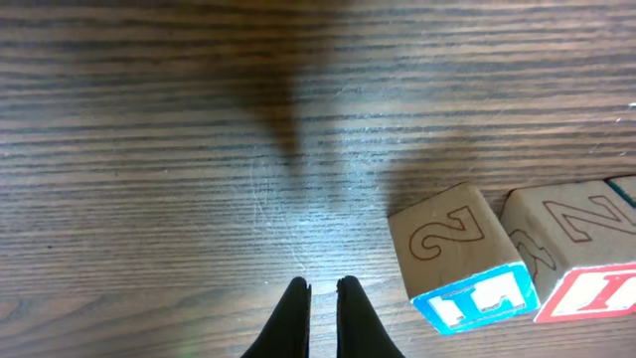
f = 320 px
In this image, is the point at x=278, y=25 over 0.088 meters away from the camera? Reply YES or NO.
NO.
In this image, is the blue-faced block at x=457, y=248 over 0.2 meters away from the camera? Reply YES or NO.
NO.
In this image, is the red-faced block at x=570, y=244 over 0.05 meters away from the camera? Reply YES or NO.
YES.
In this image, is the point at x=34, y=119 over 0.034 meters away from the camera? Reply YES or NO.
YES.
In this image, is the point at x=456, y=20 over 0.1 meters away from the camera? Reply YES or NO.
NO.
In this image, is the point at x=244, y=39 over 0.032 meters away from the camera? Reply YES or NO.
YES.
